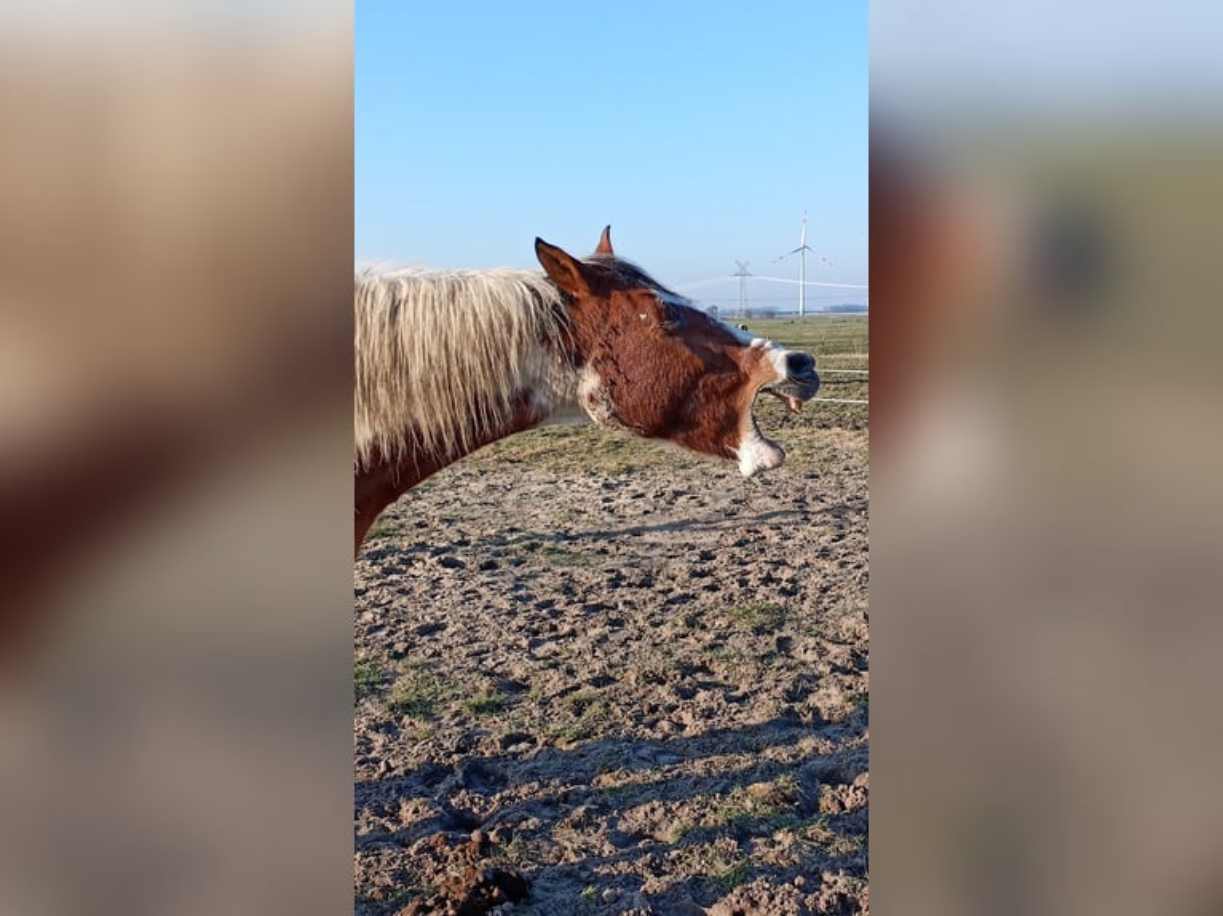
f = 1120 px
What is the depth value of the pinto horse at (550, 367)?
260.7 centimeters.

